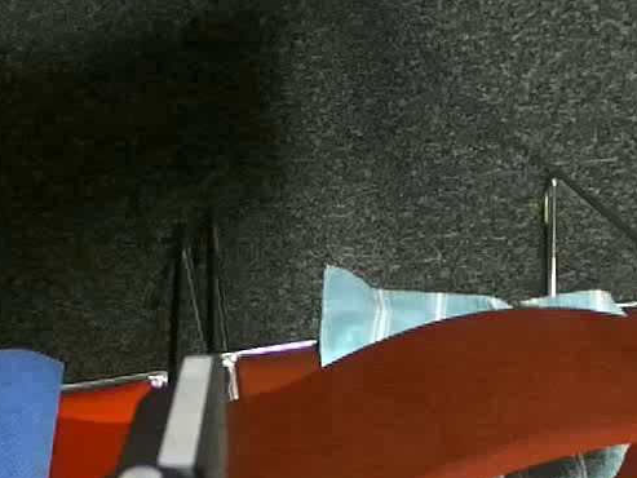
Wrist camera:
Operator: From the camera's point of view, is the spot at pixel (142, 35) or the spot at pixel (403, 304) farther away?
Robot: The spot at pixel (142, 35).
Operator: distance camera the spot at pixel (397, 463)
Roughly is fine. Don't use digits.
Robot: Five hundred nine millimetres.
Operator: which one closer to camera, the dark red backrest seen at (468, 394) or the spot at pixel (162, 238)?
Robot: The dark red backrest seen at (468, 394).
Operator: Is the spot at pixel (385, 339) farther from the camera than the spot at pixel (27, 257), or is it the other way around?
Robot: The spot at pixel (27, 257).
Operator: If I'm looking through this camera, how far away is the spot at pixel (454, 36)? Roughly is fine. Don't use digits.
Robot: One thousand one hundred sixty-two millimetres.
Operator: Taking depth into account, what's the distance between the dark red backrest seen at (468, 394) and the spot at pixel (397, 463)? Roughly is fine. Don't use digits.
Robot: Eighty-three millimetres.
